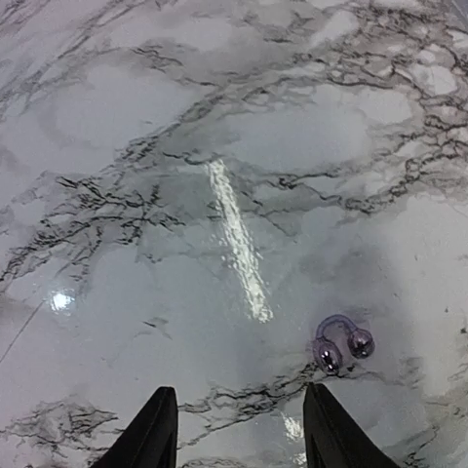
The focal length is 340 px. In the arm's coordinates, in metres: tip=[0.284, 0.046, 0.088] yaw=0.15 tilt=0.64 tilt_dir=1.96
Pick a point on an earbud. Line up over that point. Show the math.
Earbud: at (360, 341)
Spot straight below the gripper: (265, 356)
Error right in the image ≈ 0.047 m
Error up in the image ≈ 0.008 m
Image right, in the arm's axes = (cos(yaw), sin(yaw)) = (cos(0.15), sin(0.15)) = (0.989, 0.149)
Image up, in the arm's axes = (-sin(yaw), cos(yaw)) = (-0.149, 0.989)
Move = error right * image right + error up * image up = 0.047 * (0.989, 0.149) + 0.008 * (-0.149, 0.989) = (0.045, 0.015) m
Target = tip + move = (0.284, 0.046) + (0.045, 0.015) = (0.329, 0.061) m
Length of the move = sqrt(0.045^2 + 0.015^2) = 0.047 m
Lined up before the move (within 0.02 m)? 0.047 >= 0.02, so no
